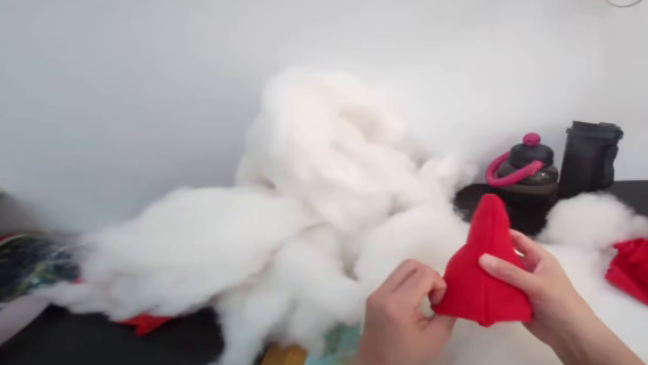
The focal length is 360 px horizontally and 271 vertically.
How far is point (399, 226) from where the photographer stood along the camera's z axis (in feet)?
1.315

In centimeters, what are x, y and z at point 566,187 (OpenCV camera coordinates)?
(43.9, 1.3, 56.9)

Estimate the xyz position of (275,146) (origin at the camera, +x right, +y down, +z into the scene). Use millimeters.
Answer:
(-50, -55, 452)

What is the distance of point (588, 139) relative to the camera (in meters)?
0.480

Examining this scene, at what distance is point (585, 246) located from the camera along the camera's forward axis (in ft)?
1.354

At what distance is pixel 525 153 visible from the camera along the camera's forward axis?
563mm

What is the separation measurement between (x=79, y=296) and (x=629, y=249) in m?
0.653

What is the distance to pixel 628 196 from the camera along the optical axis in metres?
0.604

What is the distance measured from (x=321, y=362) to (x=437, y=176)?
1.252 feet

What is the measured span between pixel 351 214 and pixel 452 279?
0.192m

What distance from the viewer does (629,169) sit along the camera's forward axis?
0.571 m

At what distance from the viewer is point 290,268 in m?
0.407

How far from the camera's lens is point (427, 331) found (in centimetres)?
26.8

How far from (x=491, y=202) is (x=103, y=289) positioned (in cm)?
43.5

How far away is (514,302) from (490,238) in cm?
7.0

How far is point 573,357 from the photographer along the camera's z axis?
9.53 inches

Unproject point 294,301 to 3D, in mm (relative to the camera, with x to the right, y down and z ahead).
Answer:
(-25, 162, 399)
